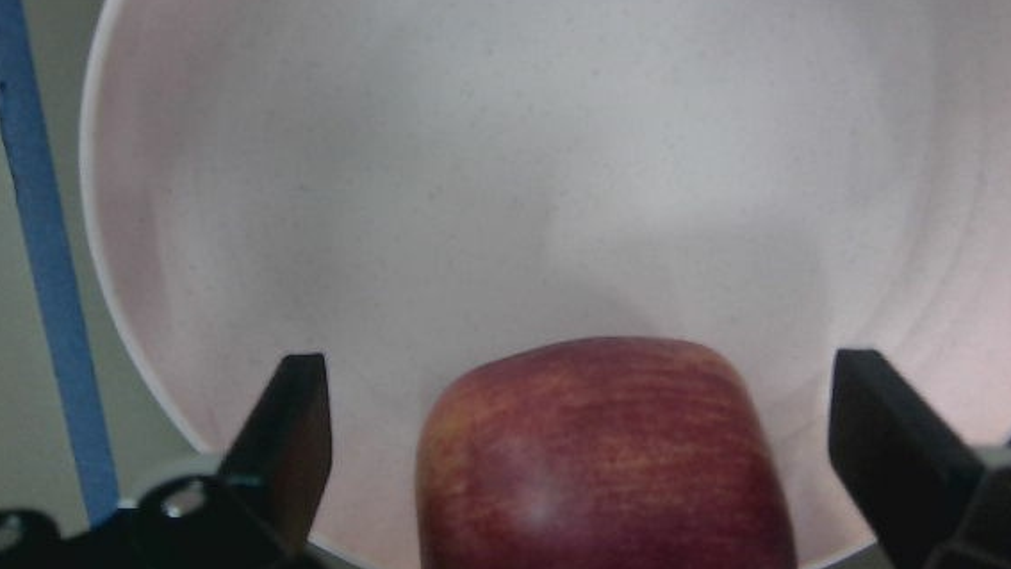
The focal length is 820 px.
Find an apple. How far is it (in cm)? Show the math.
Location: (601, 489)
Edges: (418, 470), (774, 470)
Size in the image = 774 - 418 = 356 px
True size ≈ 5.5 cm
Distance = focal length * true size / size in the image = 820 * 5.5 / 356 = 12.7 cm
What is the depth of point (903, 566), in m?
0.119
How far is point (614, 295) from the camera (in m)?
0.182
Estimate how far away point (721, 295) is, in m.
0.183
